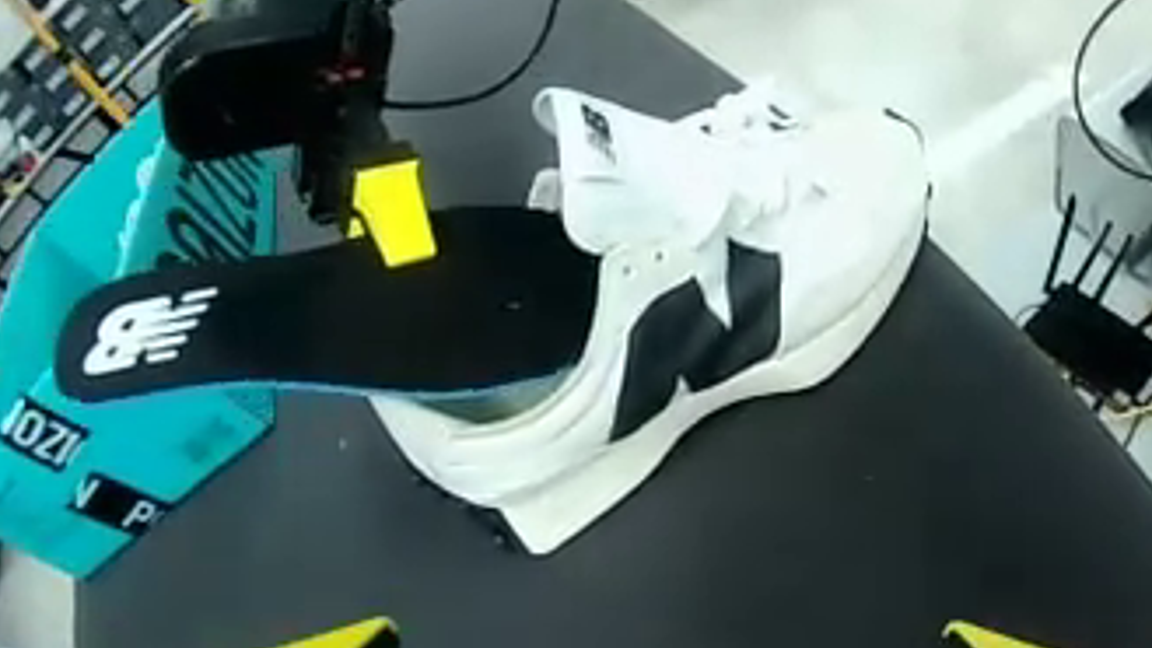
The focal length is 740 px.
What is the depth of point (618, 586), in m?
0.330
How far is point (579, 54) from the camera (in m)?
0.591
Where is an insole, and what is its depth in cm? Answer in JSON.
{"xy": [488, 316], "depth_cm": 27.4}
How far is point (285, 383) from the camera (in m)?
0.236
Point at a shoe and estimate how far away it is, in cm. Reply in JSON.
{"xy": [754, 229], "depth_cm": 31.6}
